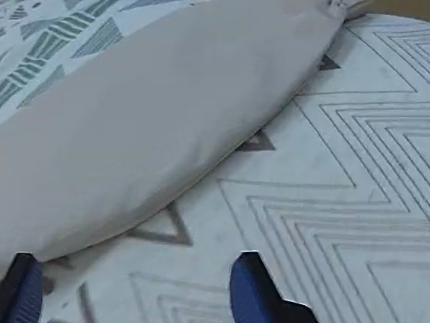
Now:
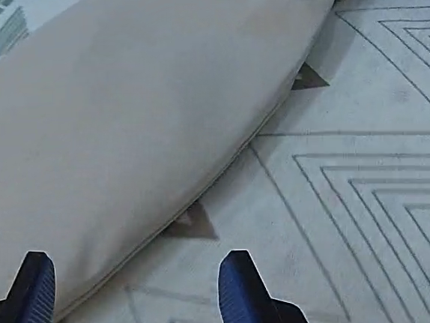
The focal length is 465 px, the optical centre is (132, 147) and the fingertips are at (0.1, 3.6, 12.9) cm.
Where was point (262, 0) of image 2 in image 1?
[302, 17]
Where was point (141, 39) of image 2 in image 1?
[218, 41]
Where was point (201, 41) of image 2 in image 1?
[260, 41]
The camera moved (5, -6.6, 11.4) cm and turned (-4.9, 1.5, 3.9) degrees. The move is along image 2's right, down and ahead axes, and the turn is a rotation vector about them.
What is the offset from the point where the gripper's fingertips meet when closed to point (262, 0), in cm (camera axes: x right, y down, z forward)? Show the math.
Same point in image 1: (302, 17)
Lens distortion: too large to triangulate
Depth ≈ 21.3 cm
Right of the camera ≈ 6.3 cm
Down from the camera ≈ -7.2 cm
Offset = (right, down, depth) - fingertips = (6.3, -7.2, 21.3) - (0.1, 3.6, 12.9) = (6.2, -10.8, 8.4) cm
Would closing now pinch that exact spot? no
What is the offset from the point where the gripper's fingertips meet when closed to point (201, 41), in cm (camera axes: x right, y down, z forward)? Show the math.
Same point in image 1: (260, 41)
Lens distortion: too large to triangulate
Depth ≈ 22.3 cm
Right of the camera = (x - centre x) · depth / focal length = (201 - 132) · 22.3 / 465 = 3.3 cm
Down from the camera = (y - centre y) · depth / focal length = (41 - 147) · 22.3 / 465 = -5.1 cm
Offset = (right, down, depth) - fingertips = (3.3, -5.1, 22.3) - (0.1, 3.6, 12.9) = (3.2, -8.7, 9.4) cm
Would closing now pinch that exact spot? no
